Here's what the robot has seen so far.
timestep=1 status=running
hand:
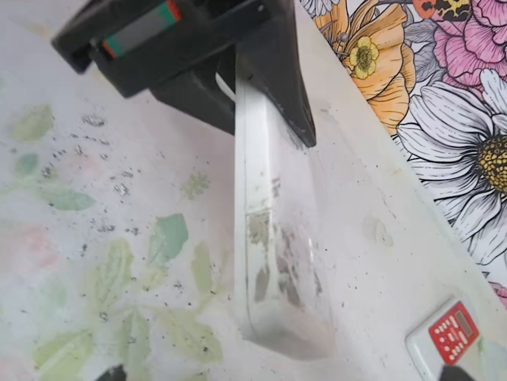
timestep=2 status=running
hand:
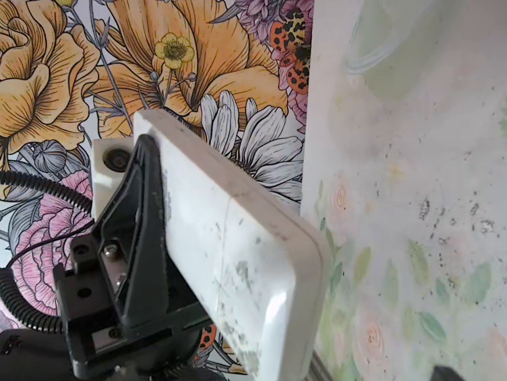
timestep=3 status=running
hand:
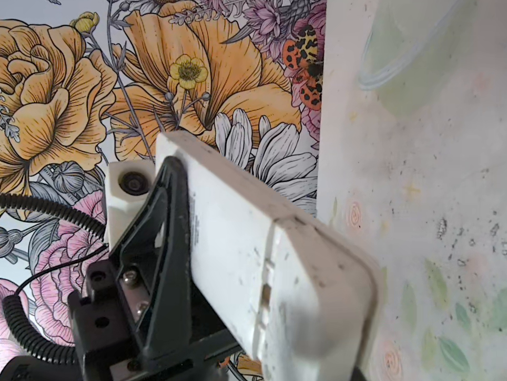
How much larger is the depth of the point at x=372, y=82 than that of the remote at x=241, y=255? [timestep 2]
30 cm.
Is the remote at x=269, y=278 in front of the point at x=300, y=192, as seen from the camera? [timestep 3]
Yes.
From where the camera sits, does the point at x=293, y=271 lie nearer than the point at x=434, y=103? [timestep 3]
Yes.
